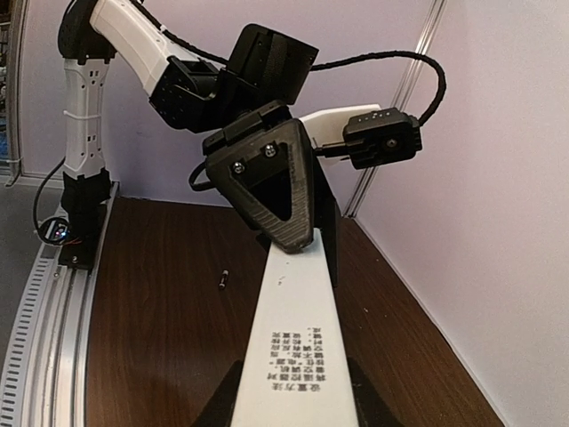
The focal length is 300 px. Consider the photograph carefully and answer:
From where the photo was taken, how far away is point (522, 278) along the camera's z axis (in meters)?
0.475

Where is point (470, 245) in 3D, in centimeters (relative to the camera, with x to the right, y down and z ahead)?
(41.5, 7.8, 60.1)

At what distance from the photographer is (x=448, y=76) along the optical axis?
0.673 metres

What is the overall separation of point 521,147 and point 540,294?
0.306 meters

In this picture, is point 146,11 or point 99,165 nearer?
point 146,11

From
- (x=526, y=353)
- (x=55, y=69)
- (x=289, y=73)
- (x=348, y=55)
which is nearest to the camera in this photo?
(x=289, y=73)

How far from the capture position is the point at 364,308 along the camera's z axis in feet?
2.013

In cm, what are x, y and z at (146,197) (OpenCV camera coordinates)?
(-36.9, -3.8, 72.2)

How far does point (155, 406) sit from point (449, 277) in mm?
658

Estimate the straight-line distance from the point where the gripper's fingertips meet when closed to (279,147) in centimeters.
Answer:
12.4

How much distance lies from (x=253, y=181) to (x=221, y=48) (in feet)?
1.817

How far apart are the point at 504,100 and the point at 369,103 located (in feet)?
1.261

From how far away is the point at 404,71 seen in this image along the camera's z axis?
30.75 inches

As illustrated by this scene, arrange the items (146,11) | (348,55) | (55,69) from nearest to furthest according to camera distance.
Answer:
(146,11), (55,69), (348,55)

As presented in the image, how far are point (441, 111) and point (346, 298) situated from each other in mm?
536

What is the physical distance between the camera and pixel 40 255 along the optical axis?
16.46 inches

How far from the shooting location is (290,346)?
79 mm

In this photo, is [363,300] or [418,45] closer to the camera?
[363,300]

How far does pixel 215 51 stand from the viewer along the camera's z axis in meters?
0.593

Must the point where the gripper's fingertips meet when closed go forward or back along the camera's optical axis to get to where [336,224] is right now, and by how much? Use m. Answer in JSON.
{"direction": "forward", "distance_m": 0.115}

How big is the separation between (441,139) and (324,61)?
1.183 feet

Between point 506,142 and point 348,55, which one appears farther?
point 348,55

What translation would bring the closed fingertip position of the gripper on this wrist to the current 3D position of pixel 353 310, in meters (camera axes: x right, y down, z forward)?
(0.133, 0.150, 0.506)

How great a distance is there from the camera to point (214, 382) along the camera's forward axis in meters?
0.374

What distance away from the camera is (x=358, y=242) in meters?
0.842

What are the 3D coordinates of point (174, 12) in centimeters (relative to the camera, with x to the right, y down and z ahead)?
(-24.2, -42.2, 51.3)

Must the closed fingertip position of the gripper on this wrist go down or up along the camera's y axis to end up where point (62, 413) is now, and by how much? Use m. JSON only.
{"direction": "down", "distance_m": 0.196}
